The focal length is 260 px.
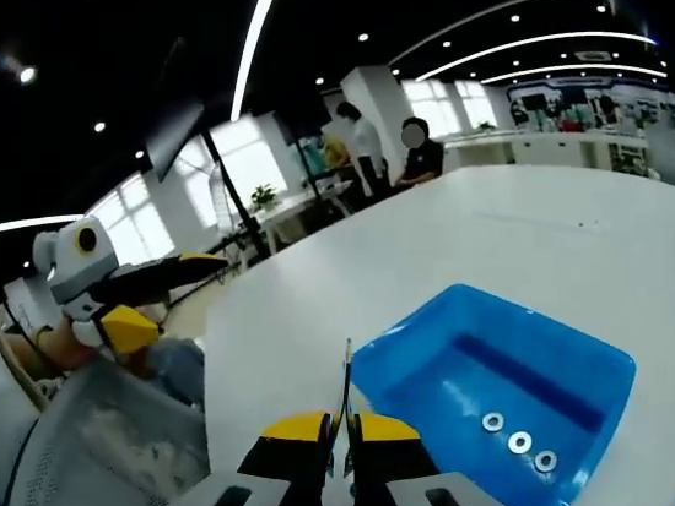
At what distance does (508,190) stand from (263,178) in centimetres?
412.8

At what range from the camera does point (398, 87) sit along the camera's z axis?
3495 mm

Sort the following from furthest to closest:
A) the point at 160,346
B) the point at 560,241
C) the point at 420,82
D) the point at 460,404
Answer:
the point at 420,82 → the point at 160,346 → the point at 560,241 → the point at 460,404

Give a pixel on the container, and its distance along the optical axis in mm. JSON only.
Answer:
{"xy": [495, 390], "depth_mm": 144}

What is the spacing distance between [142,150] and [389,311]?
4.51m

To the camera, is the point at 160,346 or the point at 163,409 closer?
the point at 163,409

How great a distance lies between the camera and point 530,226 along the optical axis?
35.1cm

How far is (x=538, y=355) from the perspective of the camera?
0.431 feet

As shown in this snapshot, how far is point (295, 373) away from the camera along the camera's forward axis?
0.837 ft

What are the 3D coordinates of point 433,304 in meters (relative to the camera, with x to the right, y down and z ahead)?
(0.078, 0.040, 0.196)

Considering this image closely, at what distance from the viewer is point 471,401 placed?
14.6 centimetres

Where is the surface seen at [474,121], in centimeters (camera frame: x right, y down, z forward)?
(329.2, -334.5, 515.4)

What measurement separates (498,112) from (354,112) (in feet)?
18.00

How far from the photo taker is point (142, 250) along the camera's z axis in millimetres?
3472

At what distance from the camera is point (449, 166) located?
2678 mm

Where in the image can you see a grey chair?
(102, 445)

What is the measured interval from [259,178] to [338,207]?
2.31m

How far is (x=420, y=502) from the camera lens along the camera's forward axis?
0.04m

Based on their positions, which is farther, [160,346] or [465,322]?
[160,346]
